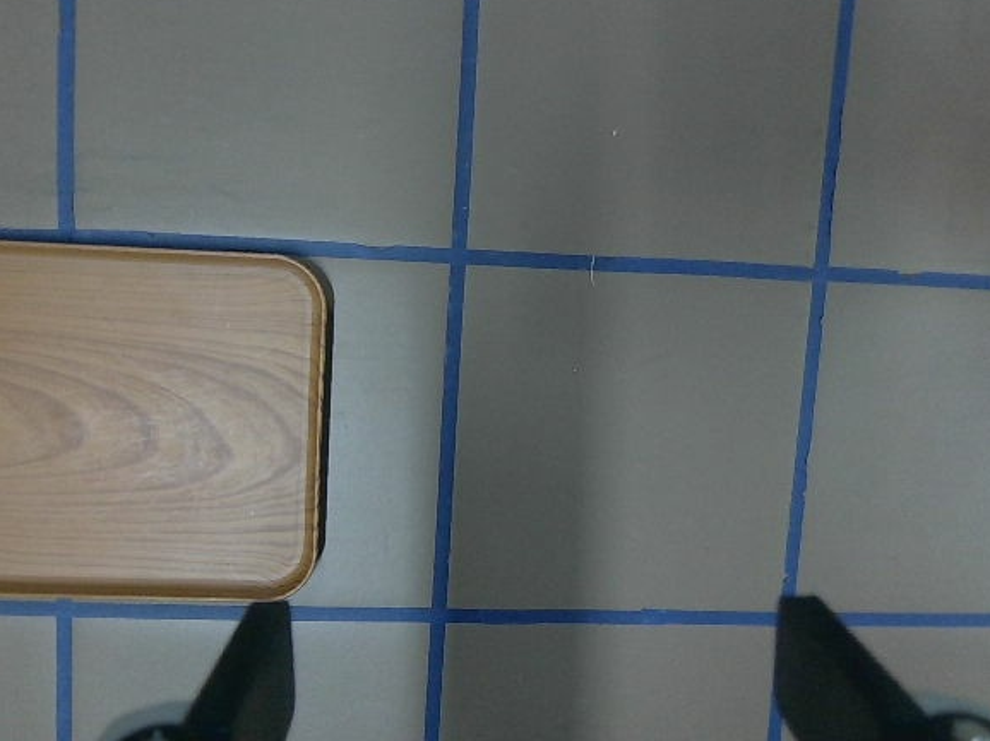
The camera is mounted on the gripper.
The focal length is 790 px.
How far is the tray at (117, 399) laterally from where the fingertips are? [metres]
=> Approximately 0.234 m to the left.
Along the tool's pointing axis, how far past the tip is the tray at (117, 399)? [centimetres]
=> About 34.0 cm along the axis.
